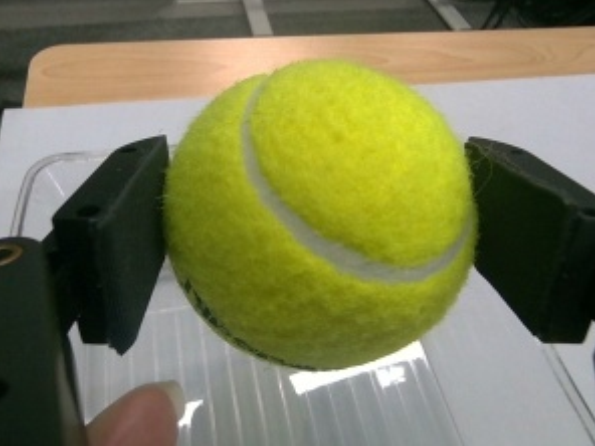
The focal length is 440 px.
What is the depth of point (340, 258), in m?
0.064
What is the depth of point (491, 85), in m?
0.348
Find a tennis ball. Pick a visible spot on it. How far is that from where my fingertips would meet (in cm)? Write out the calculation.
Where the fingertips would meet: at (306, 186), depth ≈ 10.8 cm
Tennis ball: at (320, 215), depth ≈ 6.4 cm
Forward = object depth − fingertip depth = 6.4 − 10.8 = -4.4 cm
Right of the fingertips ≈ 0.0 cm
Down from the fingertips ≈ 0.6 cm
Total distance = √(forward² + right² + down²) = √((-4.4)² + 0.0² + 0.6²) = 4.4 cm
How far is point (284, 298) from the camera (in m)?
0.066
